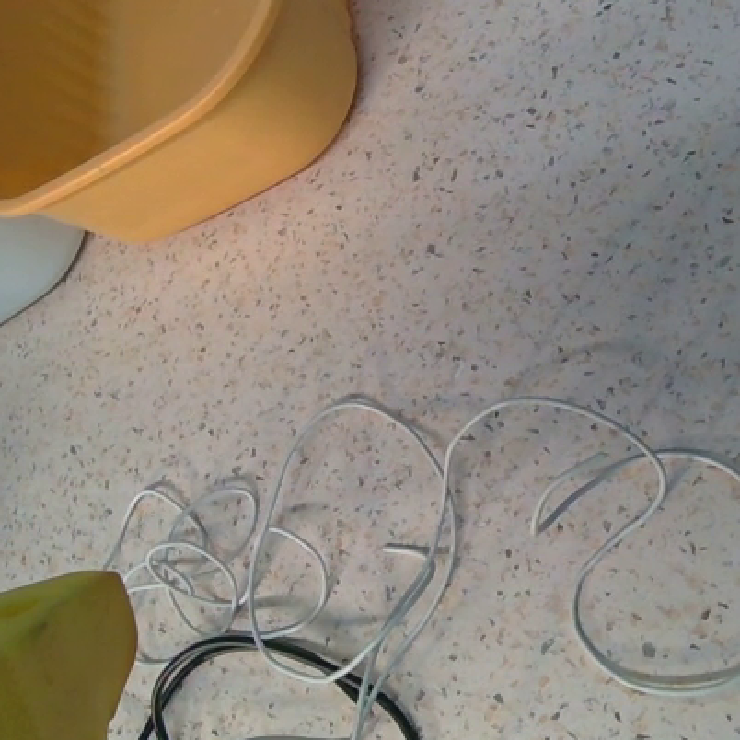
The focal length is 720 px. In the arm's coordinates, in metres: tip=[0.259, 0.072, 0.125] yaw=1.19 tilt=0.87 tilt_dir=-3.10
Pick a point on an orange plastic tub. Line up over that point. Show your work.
Orange plastic tub: pixel (162, 57)
Going straight down, the gripper lands at: (677, 587)
Gap right in the image ≈ -0.219 m
Gap up in the image ≈ 0.243 m
Image right, in the arm's axes = (cos(yaw), sin(yaw)) = (cos(1.19), sin(1.19)) = (0.372, 0.928)
Image up, in the arm's axes = (-sin(yaw), cos(yaw)) = (-0.928, 0.372)
Move = gap right * image right + gap up * image up = -0.219 * (0.372, 0.928) + 0.243 * (-0.928, 0.372) = (-0.307, -0.113) m
Target = tip + move = (0.259, 0.072) + (-0.307, -0.113) = (-0.048, -0.041) m
Distance to move = sqrt((-0.307)^2 + (-0.113)^2) = 0.327 m
Lined up already (within 0.02 m)? 0.327 >= 0.02, so no
